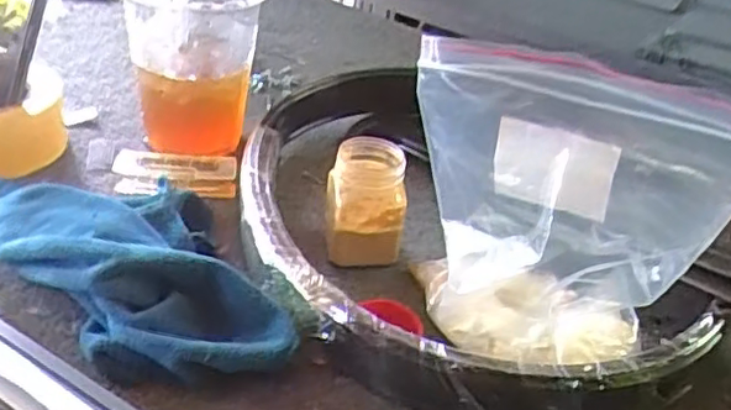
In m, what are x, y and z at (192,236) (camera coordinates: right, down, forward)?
(-0.111, 0.020, 0.491)

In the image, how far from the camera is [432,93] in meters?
0.426

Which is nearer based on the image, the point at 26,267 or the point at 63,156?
the point at 26,267

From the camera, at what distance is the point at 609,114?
0.385 m

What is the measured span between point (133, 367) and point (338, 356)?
11.4 centimetres

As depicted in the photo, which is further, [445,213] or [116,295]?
[445,213]

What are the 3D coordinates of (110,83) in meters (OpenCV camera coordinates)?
(-0.230, -0.110, 0.691)

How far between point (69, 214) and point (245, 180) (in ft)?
0.375

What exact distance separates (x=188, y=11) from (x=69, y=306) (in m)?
0.218

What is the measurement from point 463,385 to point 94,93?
1.413 feet

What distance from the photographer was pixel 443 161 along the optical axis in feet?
1.431

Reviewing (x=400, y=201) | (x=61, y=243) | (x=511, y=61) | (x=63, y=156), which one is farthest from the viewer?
(x=63, y=156)

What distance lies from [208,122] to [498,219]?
26.8 centimetres

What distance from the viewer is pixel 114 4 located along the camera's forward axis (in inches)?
31.01

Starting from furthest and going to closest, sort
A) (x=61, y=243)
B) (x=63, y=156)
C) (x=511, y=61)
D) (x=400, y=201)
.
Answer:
(x=63, y=156) > (x=400, y=201) > (x=61, y=243) > (x=511, y=61)

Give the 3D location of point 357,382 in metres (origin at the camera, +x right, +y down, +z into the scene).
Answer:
(-0.005, 0.102, 0.440)

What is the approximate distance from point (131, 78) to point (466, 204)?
38.8 cm

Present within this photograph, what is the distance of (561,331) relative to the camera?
17.99 inches

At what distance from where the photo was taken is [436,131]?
434mm

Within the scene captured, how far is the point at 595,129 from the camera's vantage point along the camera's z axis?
406 mm

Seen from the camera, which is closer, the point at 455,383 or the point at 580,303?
the point at 455,383

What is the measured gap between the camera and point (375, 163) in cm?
51.5

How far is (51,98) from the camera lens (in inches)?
21.96
